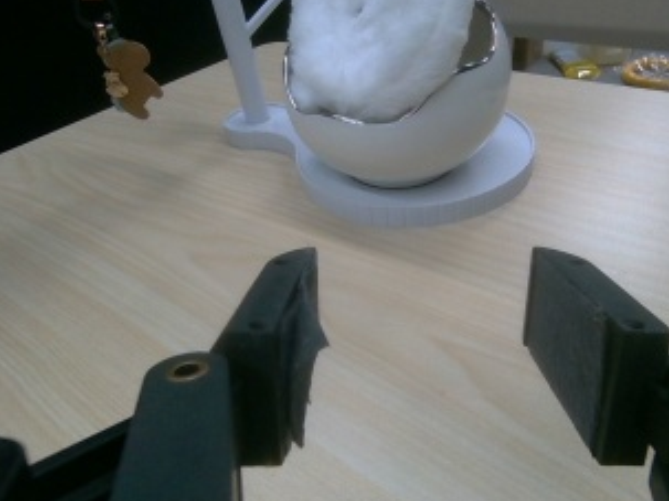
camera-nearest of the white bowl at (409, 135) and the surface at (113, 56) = The white bowl at (409, 135)
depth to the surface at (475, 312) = 22.8 cm
